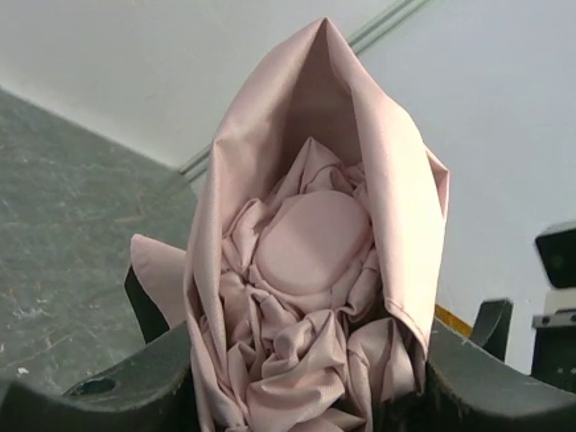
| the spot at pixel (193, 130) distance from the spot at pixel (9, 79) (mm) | 330 |
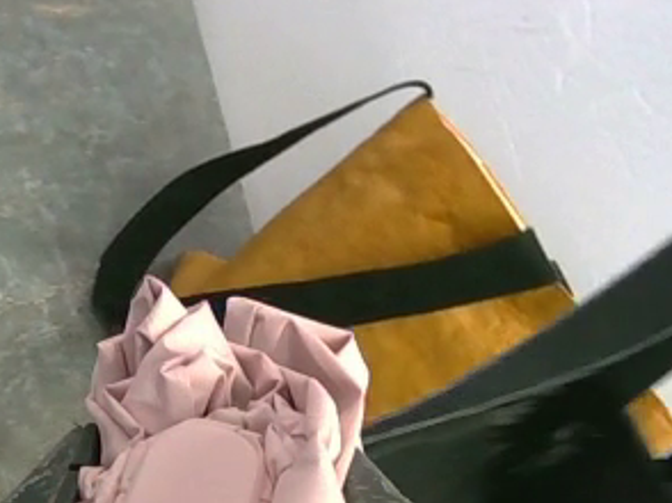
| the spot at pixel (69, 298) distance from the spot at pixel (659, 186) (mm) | 508 |
